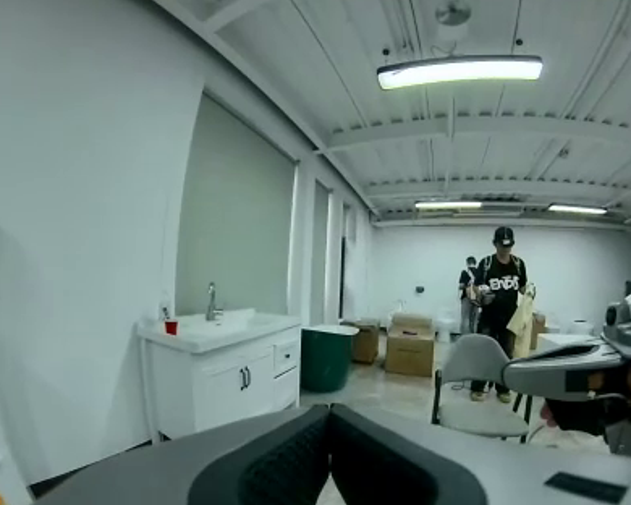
Tell me the distance from the camera to the spot at [156, 293].
(A) 0.64 m
(B) 0.16 m
(C) 0.32 m
(D) 1.26 m
D
Quick one: depth of the spot at [374, 173]?
(A) 25.29 m
(B) 7.16 m
(C) 13.46 m
(D) 3.81 m
D
quick check: the spot at [272, 348] or the spot at [416, 256] closer to cam?
(A) the spot at [272, 348]
(B) the spot at [416, 256]
A
Distance of the spot at [183, 89] relative to the spot at [272, 348]?
(A) 1.82 m
(B) 3.21 m
A
Between the spot at [353, 120] and the spot at [183, 89], which is nearer the lens?
(A) the spot at [183, 89]
(B) the spot at [353, 120]
A
What distance is the spot at [269, 190] from the camera at?
(A) 8.97 m
(B) 4.66 m
(C) 2.42 m
(D) 17.26 m
C
Find the distance between the spot at [353, 120] and the spot at [374, 173].
(A) 0.83 m
(B) 1.33 m
(C) 0.52 m
(D) 0.32 m
B
Can you measure the spot at [416, 256] to the spot at [156, 293]?
(A) 4.44 m
(B) 2.91 m
A
